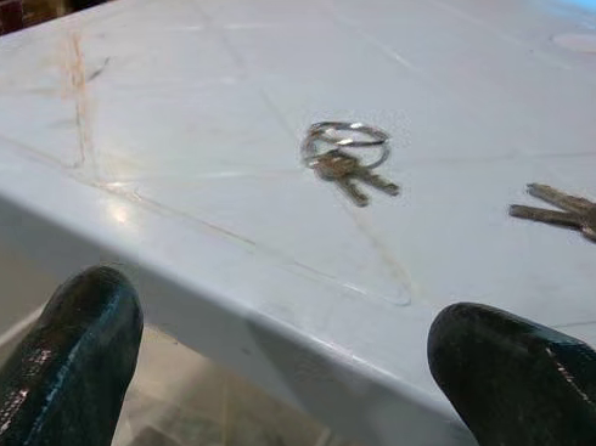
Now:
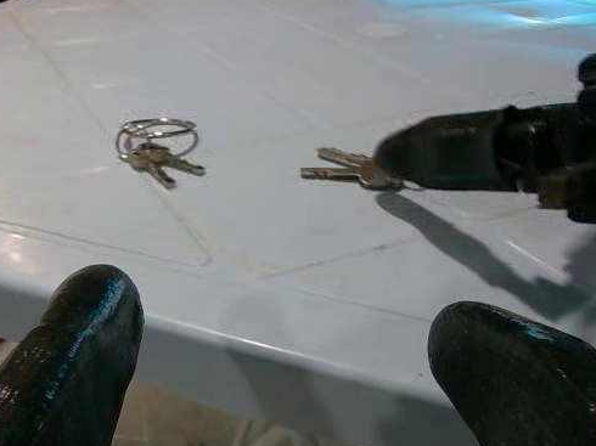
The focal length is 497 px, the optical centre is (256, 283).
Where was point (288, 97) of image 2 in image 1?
[486, 116]
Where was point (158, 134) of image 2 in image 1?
[348, 141]
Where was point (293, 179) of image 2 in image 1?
[500, 215]
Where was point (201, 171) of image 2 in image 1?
[394, 191]
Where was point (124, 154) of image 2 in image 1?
[310, 159]
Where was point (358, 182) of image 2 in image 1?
[579, 231]
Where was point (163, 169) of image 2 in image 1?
[352, 182]
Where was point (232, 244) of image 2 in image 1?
[435, 285]
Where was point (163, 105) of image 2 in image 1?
[349, 105]
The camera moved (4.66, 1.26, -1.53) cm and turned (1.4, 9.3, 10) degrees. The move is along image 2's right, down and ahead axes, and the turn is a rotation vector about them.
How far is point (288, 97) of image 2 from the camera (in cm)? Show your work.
In image 1: (486, 116)
Lens distortion: small
With the camera's turn undone = (486, 116) rotated by (-1.4, -9.3, -10) degrees = (364, 110)
Shift in x = 364 - 288 = 76 px
Pixels from centre = 364 - 256 = 108 px
Depth = (focal length · move right - pixels from centre · move ahead) / shift = (497 · 4.66 - 108 · (-1.53)) / 76 = (2316.02 - (-165.24)) / 76 = 2481.26 / 76 = 32.6 cm
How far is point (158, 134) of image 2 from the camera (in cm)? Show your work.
In image 1: (348, 141)
Lens distortion: small
With the camera's turn undone = (348, 141) rotated by (-1.4, -9.3, -10) degrees = (242, 149)
Shift in x = 242 - 158 = 84 px
Pixels from centre = 242 - 256 = -14 px
Depth = (focal length · move right - pixels from centre · move ahead) / shift = (497 · 4.66 - (-14) · (-1.53)) / 84 = (2316.02 - 21.42) / 84 = 2294.6 / 84 = 27.3 cm
